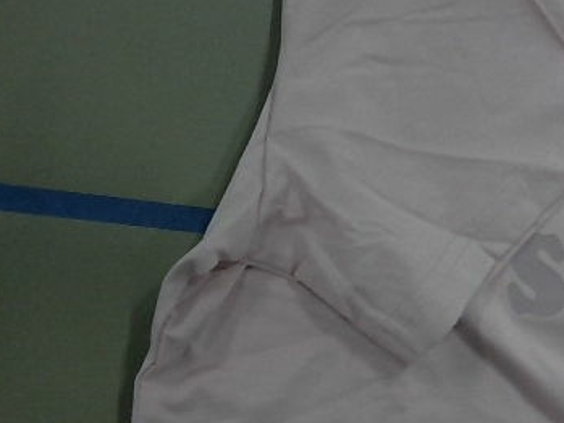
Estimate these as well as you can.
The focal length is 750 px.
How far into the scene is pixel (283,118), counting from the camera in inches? Approx. 11.8 inches
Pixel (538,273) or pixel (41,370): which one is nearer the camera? Pixel (41,370)
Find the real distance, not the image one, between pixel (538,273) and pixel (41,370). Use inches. Approx. 7.7 inches
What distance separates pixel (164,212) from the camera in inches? Approx. 11.2 inches
